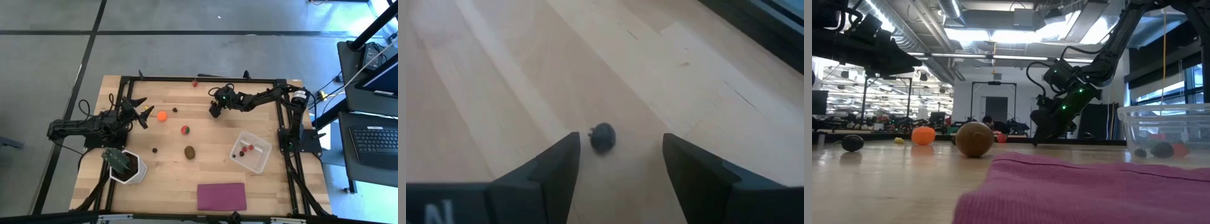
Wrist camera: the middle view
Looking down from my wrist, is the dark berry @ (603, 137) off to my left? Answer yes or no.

Yes

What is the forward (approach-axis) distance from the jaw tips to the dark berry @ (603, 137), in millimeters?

6 mm

